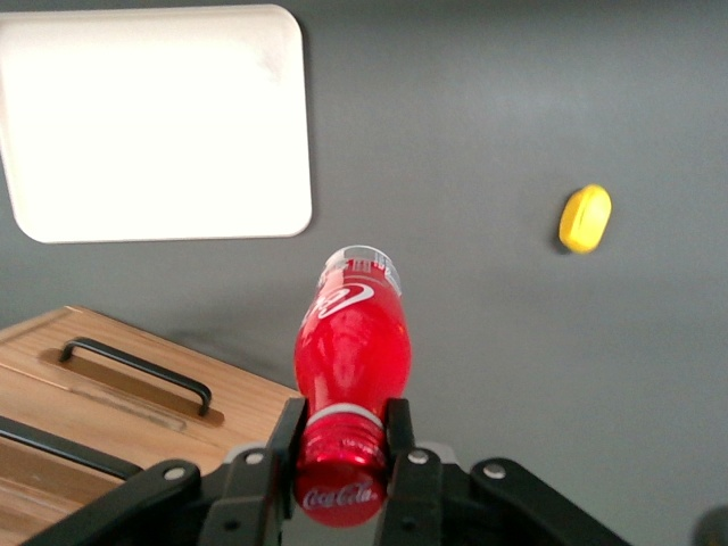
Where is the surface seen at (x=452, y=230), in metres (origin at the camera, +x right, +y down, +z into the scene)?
(0.107, -0.056, 0.564)

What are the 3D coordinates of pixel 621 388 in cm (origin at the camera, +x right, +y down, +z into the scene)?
(35.7, 16.2, 61.5)

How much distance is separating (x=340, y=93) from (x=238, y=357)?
371 millimetres

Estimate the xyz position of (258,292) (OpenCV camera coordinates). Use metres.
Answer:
(-0.146, 0.025, 0.582)

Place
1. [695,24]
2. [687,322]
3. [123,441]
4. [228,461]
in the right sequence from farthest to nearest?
1. [687,322]
2. [695,24]
3. [123,441]
4. [228,461]

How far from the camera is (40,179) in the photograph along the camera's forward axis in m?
0.547

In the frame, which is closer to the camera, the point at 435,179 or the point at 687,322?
the point at 435,179

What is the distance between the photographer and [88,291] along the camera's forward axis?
579mm

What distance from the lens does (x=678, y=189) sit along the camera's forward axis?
55.4cm

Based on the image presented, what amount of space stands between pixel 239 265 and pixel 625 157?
50.9 cm

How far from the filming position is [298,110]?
1.743 feet

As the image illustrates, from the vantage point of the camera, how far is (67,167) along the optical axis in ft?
1.784

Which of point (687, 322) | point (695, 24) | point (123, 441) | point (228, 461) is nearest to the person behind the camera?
point (228, 461)

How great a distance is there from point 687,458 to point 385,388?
0.711 m

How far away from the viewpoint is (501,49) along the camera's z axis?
20.37 inches

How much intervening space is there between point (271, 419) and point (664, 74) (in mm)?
633

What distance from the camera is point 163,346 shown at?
1.891 feet

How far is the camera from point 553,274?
578 mm

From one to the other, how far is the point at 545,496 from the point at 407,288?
49.0 centimetres

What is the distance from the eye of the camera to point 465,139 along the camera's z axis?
0.541m

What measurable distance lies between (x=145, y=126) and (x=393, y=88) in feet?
1.007

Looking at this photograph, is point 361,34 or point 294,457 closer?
point 294,457

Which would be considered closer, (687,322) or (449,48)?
(449,48)
